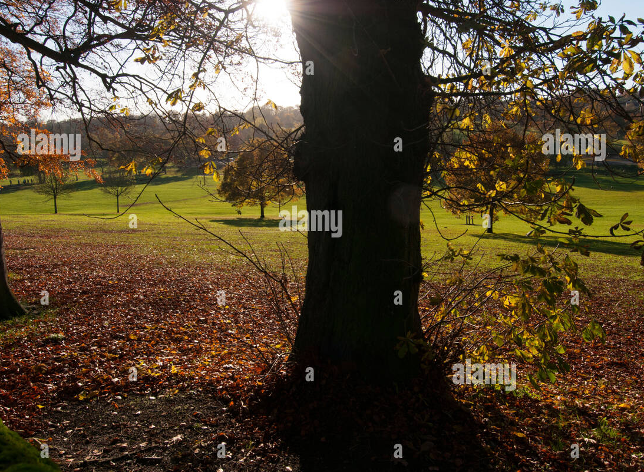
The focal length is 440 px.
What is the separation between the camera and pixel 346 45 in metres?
4.37

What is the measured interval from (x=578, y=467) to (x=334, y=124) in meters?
3.78

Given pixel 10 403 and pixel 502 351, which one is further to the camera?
pixel 502 351

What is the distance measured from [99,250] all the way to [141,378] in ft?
49.6

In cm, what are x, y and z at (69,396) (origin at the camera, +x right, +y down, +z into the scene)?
(-284, 180, 478)

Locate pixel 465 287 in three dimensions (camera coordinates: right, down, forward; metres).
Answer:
(1.61, 0.59, 4.97)

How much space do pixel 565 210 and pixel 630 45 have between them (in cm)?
142

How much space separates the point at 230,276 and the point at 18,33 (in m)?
7.98

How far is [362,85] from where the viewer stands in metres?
4.29

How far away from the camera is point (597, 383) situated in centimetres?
636

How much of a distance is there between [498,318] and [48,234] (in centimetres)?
2671

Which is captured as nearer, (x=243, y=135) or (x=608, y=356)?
(x=243, y=135)

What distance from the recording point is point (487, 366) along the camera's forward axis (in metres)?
5.03

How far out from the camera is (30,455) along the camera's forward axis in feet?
4.69

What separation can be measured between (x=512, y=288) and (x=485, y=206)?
970 mm

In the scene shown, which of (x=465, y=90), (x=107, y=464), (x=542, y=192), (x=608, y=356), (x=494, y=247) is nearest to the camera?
(x=107, y=464)

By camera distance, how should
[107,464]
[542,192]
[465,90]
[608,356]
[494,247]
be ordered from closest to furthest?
1. [107,464]
2. [542,192]
3. [465,90]
4. [608,356]
5. [494,247]

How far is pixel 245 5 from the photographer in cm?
589

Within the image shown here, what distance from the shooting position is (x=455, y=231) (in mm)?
32079

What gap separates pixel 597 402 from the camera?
17.9ft

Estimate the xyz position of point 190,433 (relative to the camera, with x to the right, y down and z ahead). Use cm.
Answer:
(-122, 182, 396)

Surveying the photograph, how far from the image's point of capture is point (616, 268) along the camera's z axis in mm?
17871

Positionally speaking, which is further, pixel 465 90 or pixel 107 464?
pixel 465 90
